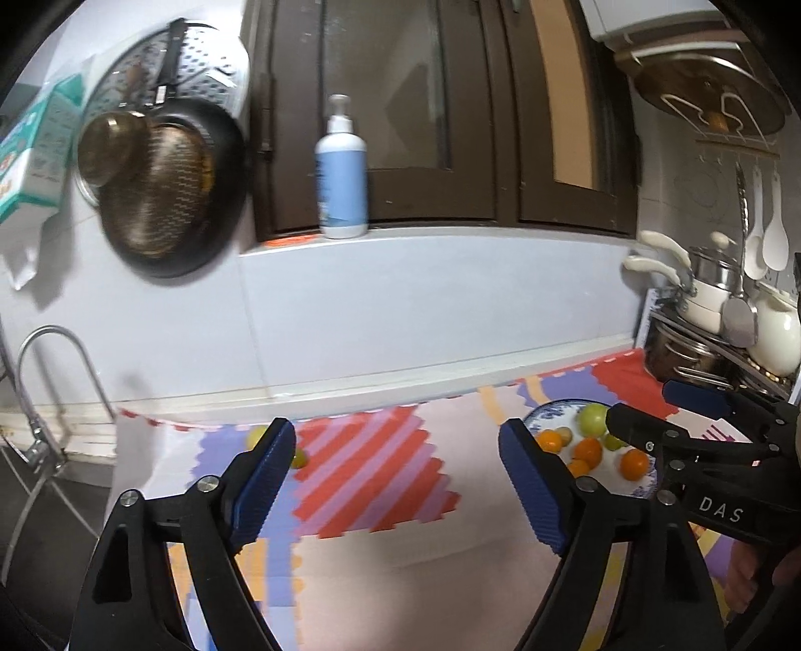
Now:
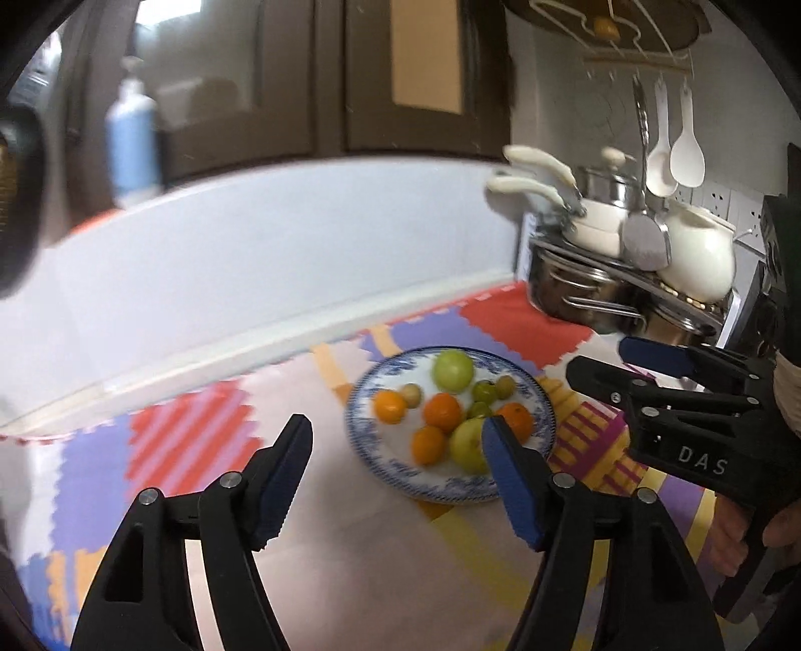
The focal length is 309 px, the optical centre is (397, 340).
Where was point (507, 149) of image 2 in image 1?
[640, 232]
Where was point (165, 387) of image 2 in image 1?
[341, 403]
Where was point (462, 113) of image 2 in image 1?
[603, 192]
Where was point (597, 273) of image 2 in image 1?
[700, 347]
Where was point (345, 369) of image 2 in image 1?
[505, 410]
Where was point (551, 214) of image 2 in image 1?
[667, 289]
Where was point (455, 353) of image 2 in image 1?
[597, 406]
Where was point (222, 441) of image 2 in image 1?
[402, 457]
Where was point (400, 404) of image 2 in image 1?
[558, 442]
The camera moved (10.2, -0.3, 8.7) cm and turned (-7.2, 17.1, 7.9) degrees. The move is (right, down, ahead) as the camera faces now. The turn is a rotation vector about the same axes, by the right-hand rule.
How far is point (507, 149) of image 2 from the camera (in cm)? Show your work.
In image 1: (640, 232)
Lens distortion: too large to triangulate
Estimated depth: about 37.1 cm
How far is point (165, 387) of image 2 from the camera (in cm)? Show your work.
In image 1: (341, 403)
Lens distortion: too large to triangulate
Estimated depth: about 30.4 cm
